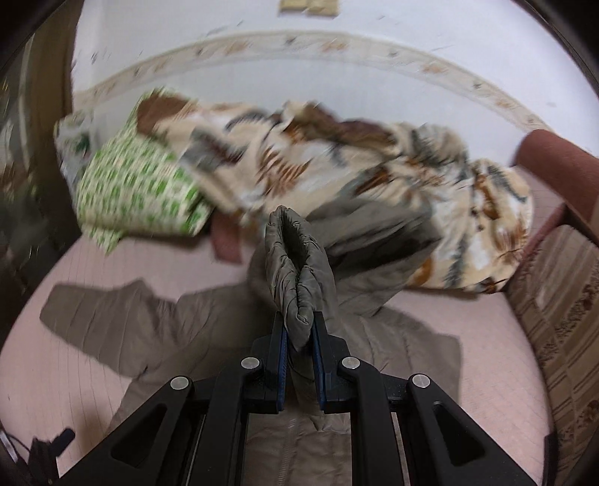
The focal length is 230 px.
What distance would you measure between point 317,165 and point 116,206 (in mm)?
473

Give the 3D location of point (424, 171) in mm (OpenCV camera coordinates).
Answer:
(319, -216, 481)

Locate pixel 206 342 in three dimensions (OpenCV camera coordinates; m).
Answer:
(-0.139, 0.132, 0.324)

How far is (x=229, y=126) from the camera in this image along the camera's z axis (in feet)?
1.575

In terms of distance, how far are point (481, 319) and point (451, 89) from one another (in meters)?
0.667

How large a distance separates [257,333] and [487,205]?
0.640 metres

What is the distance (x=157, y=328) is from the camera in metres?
0.308

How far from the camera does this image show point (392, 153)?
1.472ft

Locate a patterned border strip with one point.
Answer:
[299,43]

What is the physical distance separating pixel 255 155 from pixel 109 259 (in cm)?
46.7

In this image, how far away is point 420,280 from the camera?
43.3 cm

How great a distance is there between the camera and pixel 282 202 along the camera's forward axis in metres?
0.442

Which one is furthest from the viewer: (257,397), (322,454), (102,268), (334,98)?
(334,98)

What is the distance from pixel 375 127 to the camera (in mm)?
453

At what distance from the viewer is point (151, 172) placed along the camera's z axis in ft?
1.267

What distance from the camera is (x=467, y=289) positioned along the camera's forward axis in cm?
41.2

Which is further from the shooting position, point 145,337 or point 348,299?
point 348,299

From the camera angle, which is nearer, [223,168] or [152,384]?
[152,384]
